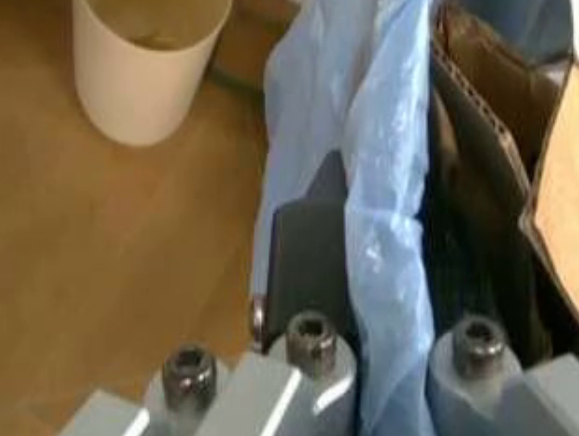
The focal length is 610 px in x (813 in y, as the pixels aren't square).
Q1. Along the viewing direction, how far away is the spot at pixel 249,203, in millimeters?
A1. Around 1046 millimeters.

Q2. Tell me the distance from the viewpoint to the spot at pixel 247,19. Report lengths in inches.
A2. I'd estimate 38.4 inches.

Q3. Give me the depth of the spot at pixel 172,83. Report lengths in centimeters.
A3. Depth: 87.2 centimeters.

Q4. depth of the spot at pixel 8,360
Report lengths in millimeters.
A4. About 845 millimeters.

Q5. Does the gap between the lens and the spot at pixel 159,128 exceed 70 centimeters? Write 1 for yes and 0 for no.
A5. 1

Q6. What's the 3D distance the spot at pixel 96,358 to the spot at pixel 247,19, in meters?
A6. They're about 0.454 meters apart.

